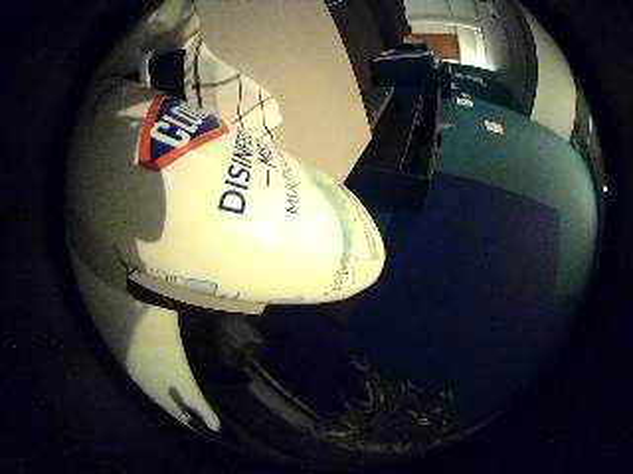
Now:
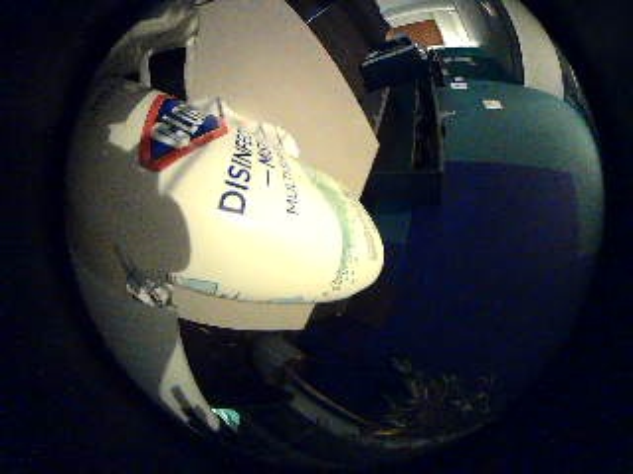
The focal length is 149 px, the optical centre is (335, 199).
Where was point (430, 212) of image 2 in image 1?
[410, 216]
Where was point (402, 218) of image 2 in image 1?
[382, 217]
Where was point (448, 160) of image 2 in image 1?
[438, 170]
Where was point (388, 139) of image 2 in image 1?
[383, 136]
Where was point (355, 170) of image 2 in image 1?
[341, 158]
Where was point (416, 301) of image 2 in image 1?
[383, 302]
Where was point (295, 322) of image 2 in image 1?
[254, 308]
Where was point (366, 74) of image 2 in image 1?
[376, 69]
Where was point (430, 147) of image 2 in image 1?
[423, 153]
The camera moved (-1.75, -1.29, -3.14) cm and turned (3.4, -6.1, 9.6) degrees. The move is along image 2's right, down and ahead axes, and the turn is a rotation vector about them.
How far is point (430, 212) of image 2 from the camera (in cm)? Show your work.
In image 1: (410, 216)
Lens distortion: too large to triangulate
Depth ≈ 127.8 cm
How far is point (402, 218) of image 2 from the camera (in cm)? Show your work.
In image 1: (382, 217)
Lens distortion: small
With the camera's turn undone = (382, 217) rotated by (-3.4, 6.1, -9.6) degrees = (404, 217)
Shift in x = 404 - 402 = 2 px, too small to triangulate
Depth ≈ 141.6 cm
